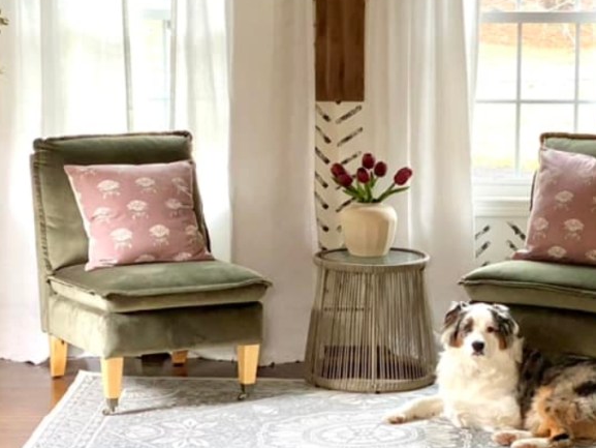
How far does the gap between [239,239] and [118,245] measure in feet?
2.38

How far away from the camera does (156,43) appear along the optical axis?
235 inches

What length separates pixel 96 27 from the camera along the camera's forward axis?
573 cm

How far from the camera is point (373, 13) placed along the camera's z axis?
568 centimetres

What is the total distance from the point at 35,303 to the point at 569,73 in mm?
2434

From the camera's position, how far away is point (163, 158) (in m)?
5.53

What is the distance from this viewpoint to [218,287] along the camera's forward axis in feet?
16.4

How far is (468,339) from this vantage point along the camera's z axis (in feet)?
15.3

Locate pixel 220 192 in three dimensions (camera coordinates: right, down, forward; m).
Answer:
(-0.32, -0.13, 5.84)

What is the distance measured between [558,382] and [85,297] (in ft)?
5.53

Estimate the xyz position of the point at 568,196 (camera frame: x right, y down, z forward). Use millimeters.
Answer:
(1016, -104, 5284)

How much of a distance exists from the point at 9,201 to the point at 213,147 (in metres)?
0.86

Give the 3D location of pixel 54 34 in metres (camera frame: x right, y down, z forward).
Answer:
(-0.98, -0.76, 5.69)

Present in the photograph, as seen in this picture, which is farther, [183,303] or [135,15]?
[135,15]

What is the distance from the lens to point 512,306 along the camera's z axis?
5082 millimetres

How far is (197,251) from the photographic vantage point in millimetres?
5322

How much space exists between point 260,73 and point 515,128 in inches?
45.0

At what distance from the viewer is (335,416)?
495cm

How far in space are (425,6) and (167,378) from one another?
5.87 ft
